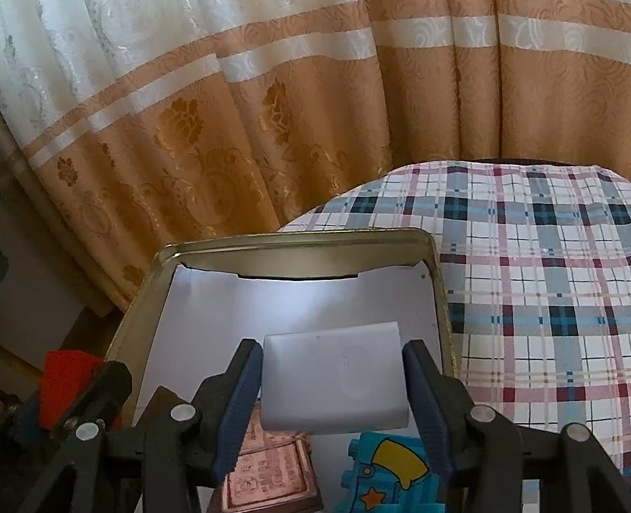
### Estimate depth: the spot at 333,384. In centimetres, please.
10.5 cm.

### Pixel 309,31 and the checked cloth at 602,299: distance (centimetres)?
41.8 cm.

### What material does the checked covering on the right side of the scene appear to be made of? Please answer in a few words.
Woven or printed fabric

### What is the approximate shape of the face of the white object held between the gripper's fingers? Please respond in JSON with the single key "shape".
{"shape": "rounded rectangle"}

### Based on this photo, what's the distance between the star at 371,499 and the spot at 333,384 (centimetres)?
6.2 cm.

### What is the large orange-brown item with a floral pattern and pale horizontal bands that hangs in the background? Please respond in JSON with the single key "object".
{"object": "curtain"}

